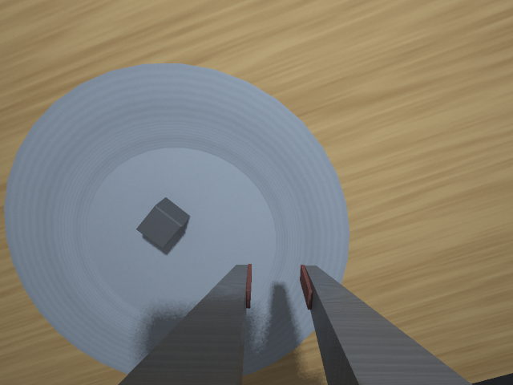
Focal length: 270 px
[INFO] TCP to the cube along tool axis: 0.05 meters
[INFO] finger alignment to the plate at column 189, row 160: Left by 0.06 meters, up by 0.05 meters
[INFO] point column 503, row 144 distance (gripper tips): 0.20 meters
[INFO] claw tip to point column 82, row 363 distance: 0.23 meters
